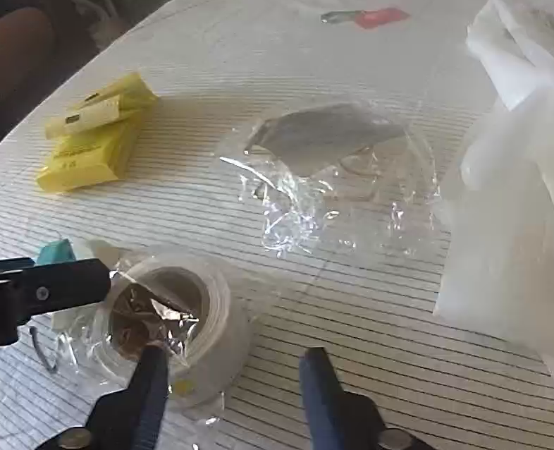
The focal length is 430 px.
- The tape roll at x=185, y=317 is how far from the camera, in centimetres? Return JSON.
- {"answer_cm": 16.3}
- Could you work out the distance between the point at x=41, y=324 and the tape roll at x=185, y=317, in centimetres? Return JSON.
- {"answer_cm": 9.8}
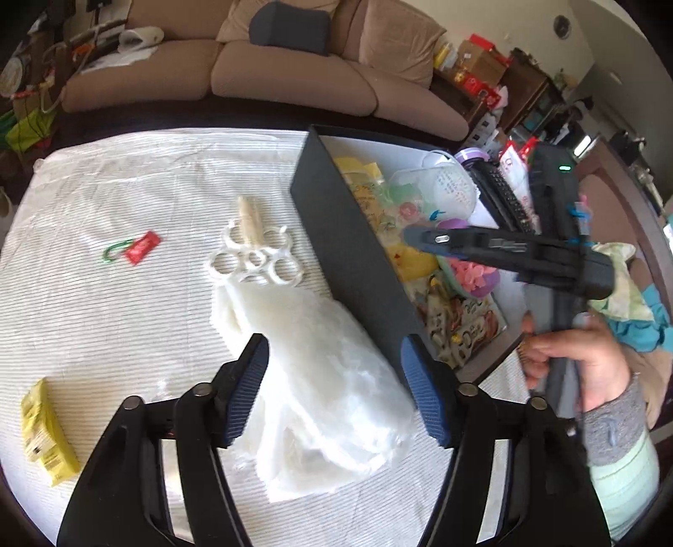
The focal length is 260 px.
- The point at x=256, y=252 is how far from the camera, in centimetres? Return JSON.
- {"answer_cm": 30.2}
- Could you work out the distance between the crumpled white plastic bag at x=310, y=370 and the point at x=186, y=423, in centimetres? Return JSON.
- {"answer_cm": 15.1}
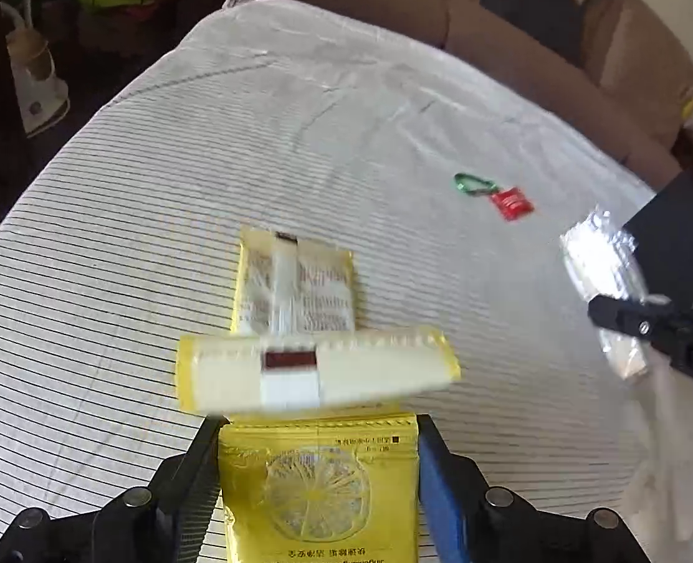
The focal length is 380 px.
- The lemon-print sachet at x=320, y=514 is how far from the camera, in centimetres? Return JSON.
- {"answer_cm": 8.9}
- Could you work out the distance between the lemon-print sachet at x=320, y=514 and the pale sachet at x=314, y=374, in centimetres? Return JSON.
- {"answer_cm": 3.9}
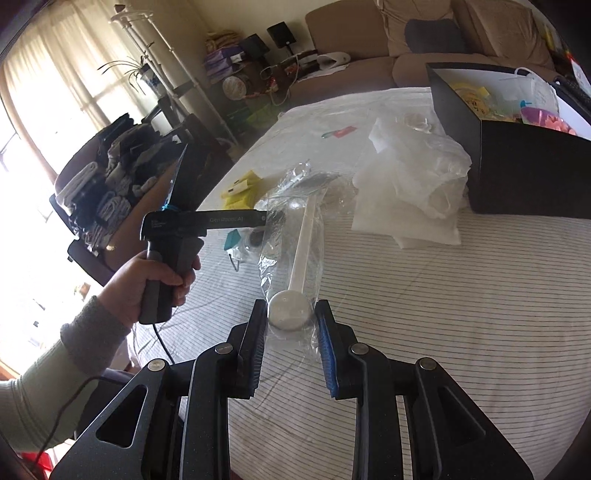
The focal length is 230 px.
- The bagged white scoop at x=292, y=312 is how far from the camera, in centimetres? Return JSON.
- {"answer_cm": 11.2}
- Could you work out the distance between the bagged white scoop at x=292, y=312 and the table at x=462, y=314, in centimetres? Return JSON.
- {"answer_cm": 17.0}
